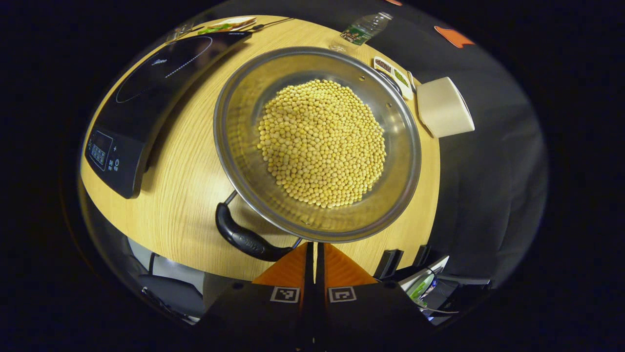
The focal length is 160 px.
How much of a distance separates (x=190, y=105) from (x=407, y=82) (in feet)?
1.685

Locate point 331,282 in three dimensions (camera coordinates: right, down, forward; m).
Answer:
(0.012, 0.069, 0.072)

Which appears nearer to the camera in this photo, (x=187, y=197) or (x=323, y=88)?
(x=187, y=197)

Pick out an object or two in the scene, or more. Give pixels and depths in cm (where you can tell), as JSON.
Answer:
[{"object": "wide steel pot", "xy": [234, 122]}, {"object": "water bottle", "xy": [362, 32]}, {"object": "black induction cooktop", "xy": [141, 93]}, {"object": "wooden table", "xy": [185, 200], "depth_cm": 12.4}, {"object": "sandwich plate", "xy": [229, 23]}, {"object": "white toaster", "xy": [444, 107]}]

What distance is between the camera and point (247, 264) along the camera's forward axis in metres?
0.144

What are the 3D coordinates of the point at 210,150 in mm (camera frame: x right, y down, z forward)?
(-107, -33, 139)

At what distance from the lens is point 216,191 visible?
0.140 meters

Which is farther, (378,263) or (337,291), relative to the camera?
(378,263)

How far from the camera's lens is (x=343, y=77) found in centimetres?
18.9

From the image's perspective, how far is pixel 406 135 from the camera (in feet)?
0.664

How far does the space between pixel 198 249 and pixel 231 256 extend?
40 mm

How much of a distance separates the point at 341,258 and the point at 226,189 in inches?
5.14

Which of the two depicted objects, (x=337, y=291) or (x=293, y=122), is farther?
(x=293, y=122)

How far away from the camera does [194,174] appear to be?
0.130 m

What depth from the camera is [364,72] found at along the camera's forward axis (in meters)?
0.177

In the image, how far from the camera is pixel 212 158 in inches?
5.49

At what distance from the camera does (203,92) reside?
0.132 m

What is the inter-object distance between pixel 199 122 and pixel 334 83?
0.194 m
